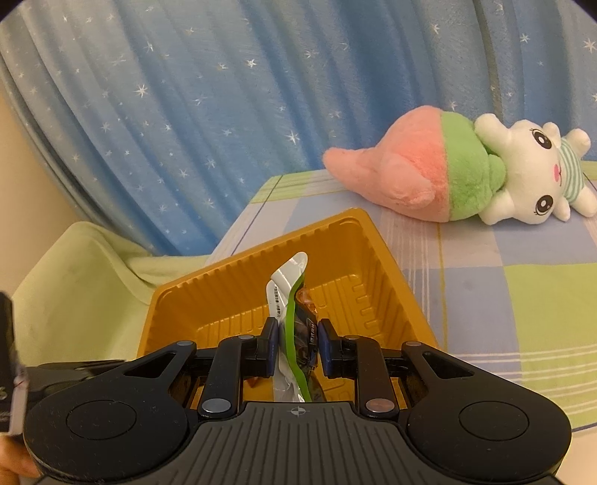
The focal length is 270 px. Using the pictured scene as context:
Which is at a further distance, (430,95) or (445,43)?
(430,95)

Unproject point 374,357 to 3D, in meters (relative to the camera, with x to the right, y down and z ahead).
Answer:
(0.023, 0.031, 0.080)

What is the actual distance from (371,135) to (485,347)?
45.7cm

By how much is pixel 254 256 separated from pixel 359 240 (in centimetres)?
11.1

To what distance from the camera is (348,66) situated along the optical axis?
1.366ft

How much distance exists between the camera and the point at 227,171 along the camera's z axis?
688mm

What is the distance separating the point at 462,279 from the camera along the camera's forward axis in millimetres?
252

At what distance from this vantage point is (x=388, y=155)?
27.4 centimetres

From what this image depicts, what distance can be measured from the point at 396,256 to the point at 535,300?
169 mm

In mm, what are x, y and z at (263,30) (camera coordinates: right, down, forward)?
(-64, -420, 385)

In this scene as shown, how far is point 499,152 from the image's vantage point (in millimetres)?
230

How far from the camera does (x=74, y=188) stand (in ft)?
2.856

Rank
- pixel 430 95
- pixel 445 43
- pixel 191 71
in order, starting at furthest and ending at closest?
pixel 191 71 > pixel 430 95 > pixel 445 43

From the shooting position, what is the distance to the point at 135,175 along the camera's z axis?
0.810 meters

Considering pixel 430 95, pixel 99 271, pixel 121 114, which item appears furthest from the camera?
pixel 99 271

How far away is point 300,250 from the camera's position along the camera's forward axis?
0.968 feet

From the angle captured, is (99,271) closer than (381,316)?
No

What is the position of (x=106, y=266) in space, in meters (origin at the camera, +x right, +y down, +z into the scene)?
(-0.775, 0.033, 0.939)

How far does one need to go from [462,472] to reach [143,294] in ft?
3.932

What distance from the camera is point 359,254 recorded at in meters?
0.287

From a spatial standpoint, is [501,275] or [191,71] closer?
[501,275]

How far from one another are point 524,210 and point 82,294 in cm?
127.4

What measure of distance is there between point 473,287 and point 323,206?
26.2 cm
